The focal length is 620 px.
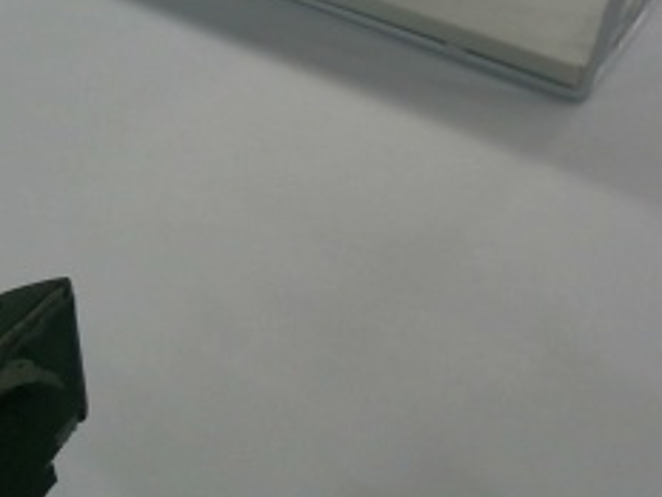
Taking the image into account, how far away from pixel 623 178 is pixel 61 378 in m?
0.215

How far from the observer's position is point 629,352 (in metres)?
0.185

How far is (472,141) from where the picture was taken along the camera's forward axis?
0.248 metres

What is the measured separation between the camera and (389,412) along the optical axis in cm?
17.4

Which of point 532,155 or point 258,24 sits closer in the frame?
point 532,155

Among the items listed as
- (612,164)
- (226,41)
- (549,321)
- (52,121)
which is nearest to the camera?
(549,321)

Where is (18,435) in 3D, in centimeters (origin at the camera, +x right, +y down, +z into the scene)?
(-3.6, 2.2, 7.1)

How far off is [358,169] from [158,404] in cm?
11.4

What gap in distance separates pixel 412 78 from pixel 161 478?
193 millimetres

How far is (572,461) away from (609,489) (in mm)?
11

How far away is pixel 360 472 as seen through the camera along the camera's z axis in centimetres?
16.3

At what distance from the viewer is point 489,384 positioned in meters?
0.179

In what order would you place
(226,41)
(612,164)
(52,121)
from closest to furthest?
(612,164)
(52,121)
(226,41)

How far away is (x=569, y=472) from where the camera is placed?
16.2 centimetres

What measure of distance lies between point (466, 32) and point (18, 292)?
234mm

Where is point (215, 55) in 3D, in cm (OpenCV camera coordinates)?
(-5.3, -8.9, 29.0)

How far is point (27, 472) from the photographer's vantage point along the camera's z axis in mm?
73

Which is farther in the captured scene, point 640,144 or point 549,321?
point 640,144

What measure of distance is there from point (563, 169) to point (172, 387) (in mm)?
162

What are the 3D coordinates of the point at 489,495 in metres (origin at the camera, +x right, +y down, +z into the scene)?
(0.041, 0.064, 0.159)

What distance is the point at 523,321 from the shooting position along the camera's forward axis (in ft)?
0.633

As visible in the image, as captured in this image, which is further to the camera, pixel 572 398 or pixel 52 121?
pixel 52 121

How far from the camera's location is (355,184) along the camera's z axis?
9.18 inches
